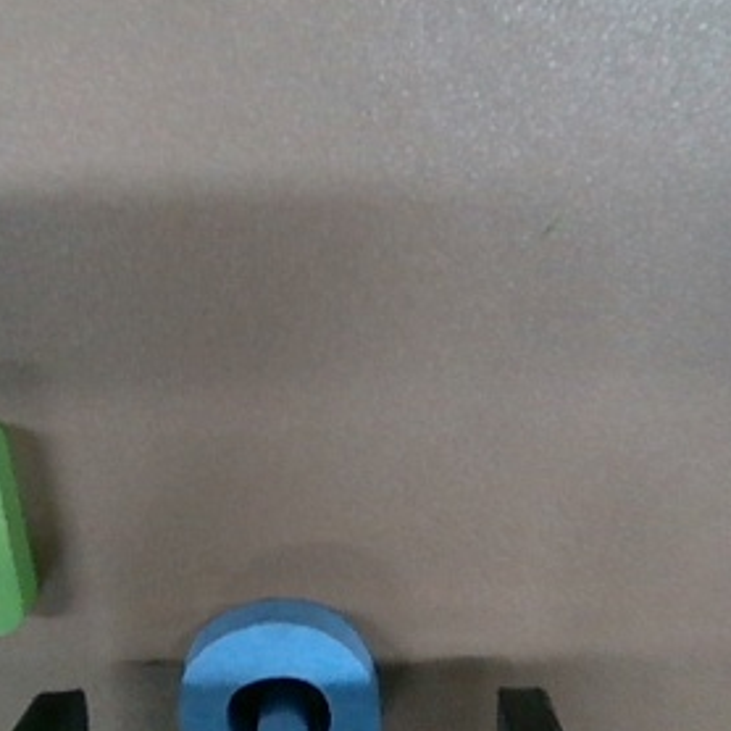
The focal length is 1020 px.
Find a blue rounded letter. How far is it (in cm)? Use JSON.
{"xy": [277, 703], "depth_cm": 15.8}
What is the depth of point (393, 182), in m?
0.146
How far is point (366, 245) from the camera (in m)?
0.148
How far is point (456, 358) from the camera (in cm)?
15.2
